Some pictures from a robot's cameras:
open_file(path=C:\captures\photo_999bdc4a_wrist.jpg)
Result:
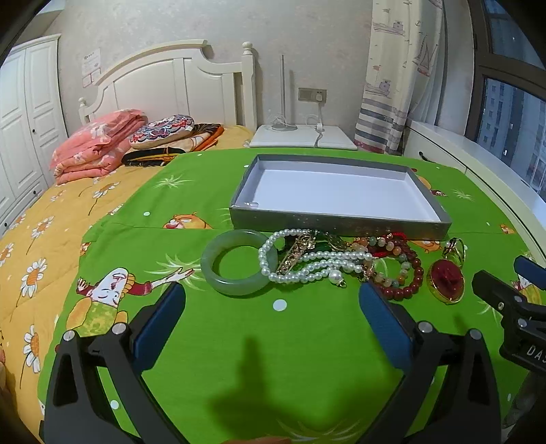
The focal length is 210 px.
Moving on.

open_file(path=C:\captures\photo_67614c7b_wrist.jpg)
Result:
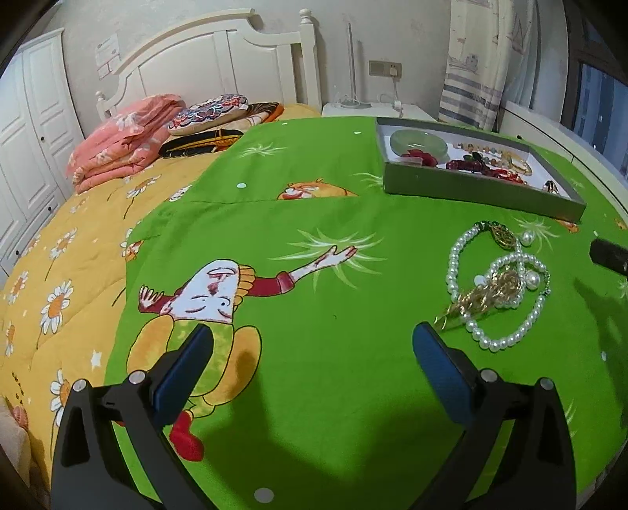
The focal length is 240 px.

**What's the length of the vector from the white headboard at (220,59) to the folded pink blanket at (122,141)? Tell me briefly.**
Close to 667 mm.

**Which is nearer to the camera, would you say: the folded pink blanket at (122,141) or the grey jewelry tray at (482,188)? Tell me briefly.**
I'd say the grey jewelry tray.

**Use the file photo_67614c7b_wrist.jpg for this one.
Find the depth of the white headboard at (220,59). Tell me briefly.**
Somewhere near 895 mm.

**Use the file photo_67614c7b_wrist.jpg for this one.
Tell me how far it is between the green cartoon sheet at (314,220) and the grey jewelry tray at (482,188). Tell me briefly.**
roughly 169 mm

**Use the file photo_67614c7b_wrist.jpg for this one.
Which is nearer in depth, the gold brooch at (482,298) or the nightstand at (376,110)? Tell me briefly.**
Closer: the gold brooch

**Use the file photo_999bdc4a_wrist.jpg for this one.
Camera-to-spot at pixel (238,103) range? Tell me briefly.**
1166 mm.

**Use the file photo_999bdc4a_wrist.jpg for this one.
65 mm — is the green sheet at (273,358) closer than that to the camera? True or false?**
false

